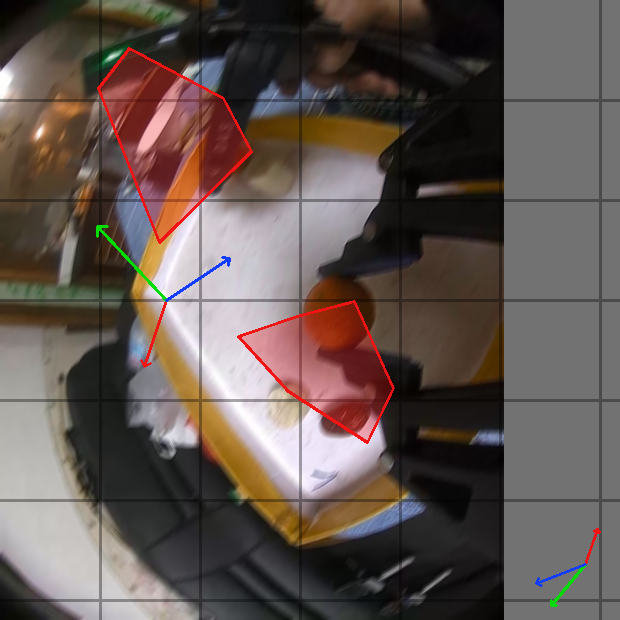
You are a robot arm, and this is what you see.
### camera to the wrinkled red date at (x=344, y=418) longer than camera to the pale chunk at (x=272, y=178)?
no

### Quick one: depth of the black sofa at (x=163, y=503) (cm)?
51.5 centimeters

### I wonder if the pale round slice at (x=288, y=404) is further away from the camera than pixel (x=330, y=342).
yes

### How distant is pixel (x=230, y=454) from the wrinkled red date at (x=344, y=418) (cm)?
8.3 centimeters

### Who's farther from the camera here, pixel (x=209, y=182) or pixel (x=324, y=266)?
pixel (x=209, y=182)

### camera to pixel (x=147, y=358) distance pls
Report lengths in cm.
73.7 centimeters

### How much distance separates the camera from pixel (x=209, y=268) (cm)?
23.3 centimeters

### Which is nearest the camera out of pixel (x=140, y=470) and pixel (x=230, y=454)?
pixel (x=230, y=454)

